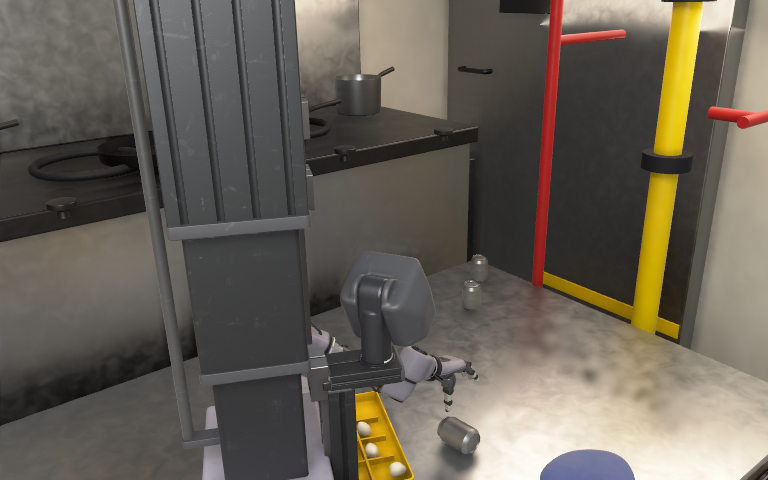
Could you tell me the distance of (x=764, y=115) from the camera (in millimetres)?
2183

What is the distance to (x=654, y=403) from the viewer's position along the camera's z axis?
1.873m

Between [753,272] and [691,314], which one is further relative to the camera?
[691,314]

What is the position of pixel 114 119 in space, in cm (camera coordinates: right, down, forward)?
(-112.8, -50.4, 273.1)

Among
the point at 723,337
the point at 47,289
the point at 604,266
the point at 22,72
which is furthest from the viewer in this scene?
the point at 604,266

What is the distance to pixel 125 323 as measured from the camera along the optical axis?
7.041 ft

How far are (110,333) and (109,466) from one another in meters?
0.562

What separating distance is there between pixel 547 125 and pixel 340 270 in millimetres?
977

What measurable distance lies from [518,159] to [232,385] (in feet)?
9.661

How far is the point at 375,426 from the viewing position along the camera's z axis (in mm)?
1794

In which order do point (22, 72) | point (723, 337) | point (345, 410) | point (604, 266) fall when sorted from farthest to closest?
point (604, 266) > point (723, 337) > point (22, 72) > point (345, 410)

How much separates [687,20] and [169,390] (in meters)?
2.112

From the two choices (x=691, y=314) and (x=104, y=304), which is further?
(x=691, y=314)

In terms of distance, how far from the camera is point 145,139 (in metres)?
0.716

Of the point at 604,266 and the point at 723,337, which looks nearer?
the point at 723,337

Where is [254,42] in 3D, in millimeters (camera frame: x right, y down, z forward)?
(-127, -194, 640)

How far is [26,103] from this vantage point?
2.518 meters

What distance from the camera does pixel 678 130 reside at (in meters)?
2.399

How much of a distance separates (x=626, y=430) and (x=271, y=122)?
148.0 centimetres

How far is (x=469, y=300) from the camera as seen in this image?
240.2 centimetres

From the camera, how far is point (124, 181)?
2.114 metres

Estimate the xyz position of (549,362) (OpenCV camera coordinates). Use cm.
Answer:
(52.9, 39.2, 208.6)

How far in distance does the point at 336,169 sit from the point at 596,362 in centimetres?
112.9
